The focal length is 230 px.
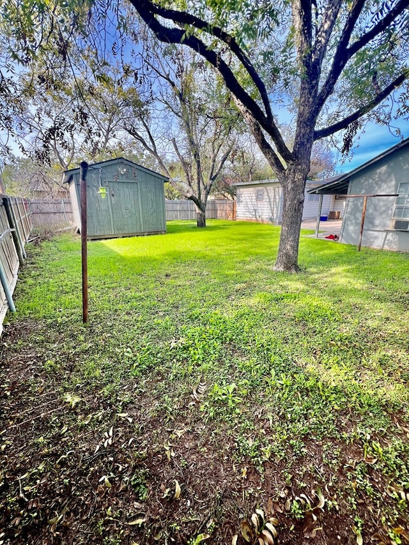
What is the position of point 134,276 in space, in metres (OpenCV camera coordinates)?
(-1.53, 0.08, 5.11)

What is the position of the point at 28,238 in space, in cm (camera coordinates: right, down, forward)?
(-658, -127, 873)

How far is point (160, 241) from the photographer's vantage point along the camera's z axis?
970 centimetres

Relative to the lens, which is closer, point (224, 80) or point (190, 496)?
point (190, 496)

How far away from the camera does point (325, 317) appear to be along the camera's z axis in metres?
3.34

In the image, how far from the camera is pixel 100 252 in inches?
295

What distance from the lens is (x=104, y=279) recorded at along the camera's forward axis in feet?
15.9

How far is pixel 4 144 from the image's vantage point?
280 centimetres

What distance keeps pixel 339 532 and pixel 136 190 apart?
11.6 meters

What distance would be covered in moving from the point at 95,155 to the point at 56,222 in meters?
12.9

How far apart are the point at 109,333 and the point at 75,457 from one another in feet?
4.91

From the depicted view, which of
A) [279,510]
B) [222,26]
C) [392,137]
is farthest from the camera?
[392,137]

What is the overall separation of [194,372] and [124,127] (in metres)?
8.54

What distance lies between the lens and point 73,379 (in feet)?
7.06

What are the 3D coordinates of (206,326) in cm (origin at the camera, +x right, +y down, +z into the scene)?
(3, 71, 307)

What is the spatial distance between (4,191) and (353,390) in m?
6.78

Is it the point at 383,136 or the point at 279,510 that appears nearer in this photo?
the point at 279,510

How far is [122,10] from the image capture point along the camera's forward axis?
341 cm

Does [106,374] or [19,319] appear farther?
[19,319]

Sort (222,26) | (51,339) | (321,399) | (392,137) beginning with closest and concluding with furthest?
(321,399)
(51,339)
(222,26)
(392,137)

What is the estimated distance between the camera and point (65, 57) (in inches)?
111

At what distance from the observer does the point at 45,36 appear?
2965 mm

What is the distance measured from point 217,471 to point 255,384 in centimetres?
81
